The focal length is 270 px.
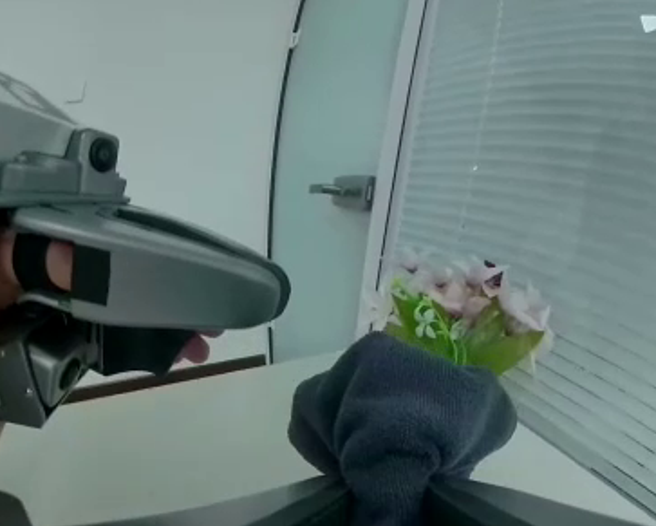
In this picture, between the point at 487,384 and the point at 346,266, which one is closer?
the point at 487,384

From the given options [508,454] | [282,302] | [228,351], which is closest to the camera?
[282,302]

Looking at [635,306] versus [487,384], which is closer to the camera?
[487,384]

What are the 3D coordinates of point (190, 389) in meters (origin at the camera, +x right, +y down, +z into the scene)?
(-0.177, 0.145, 0.308)

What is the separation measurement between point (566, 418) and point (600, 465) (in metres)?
0.08

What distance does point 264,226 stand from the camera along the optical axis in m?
1.38

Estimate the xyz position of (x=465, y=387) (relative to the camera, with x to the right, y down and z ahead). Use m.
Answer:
(0.051, 0.045, 0.085)

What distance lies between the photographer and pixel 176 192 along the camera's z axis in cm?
121.2

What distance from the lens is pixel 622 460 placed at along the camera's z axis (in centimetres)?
13.8

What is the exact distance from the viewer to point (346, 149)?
0.71 m

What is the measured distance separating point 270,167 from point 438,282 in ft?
3.97

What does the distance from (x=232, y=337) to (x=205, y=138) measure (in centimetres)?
96.5

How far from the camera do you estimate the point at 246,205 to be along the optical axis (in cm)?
133.1

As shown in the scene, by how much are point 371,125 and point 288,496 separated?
669mm

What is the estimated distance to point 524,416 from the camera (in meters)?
0.27

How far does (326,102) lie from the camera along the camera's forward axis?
2.726ft

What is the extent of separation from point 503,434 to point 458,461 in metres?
0.03

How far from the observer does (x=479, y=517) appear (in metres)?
0.04

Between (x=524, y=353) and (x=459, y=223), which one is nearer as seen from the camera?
(x=524, y=353)

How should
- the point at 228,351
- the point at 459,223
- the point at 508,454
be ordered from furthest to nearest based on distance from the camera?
the point at 228,351, the point at 459,223, the point at 508,454

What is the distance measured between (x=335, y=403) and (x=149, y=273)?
8.1 cm

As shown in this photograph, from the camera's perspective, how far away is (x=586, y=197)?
0.23m

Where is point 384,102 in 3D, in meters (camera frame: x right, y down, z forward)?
(0.104, -0.348, 0.566)
